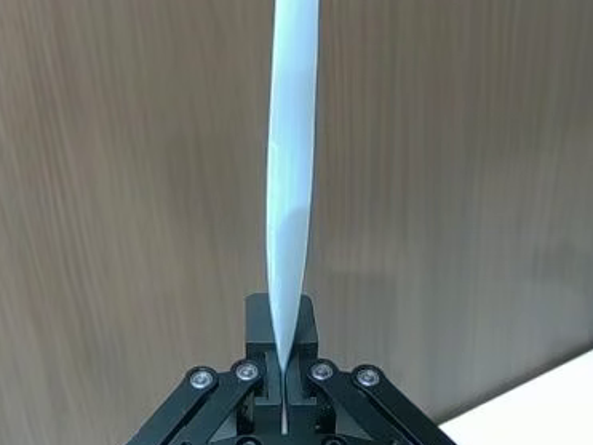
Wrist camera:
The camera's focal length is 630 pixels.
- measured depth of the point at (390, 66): 0.324 m.
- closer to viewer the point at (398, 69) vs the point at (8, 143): The point at (8, 143).
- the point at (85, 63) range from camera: 0.247 m.
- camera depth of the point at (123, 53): 0.253 m.
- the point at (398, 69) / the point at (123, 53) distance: 0.146 m.
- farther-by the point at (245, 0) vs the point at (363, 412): 0.127 m.
